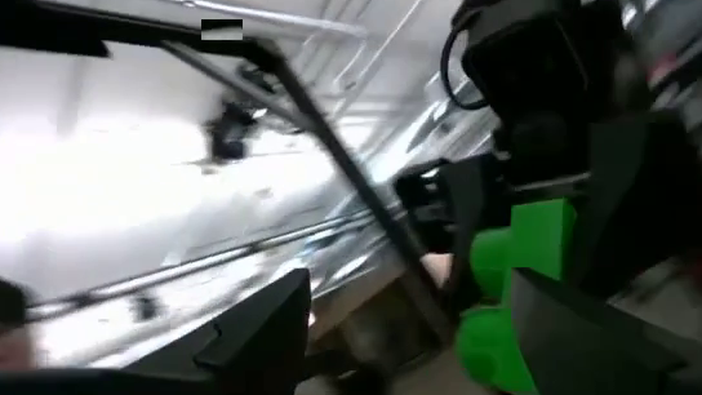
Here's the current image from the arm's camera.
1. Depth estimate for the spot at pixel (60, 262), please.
9.9 ft
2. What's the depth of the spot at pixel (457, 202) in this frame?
0.6 ft
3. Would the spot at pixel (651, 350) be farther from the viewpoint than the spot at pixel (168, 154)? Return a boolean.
false
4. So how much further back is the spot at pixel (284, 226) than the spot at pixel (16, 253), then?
5.7 ft
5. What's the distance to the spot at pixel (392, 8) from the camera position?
10.0 ft
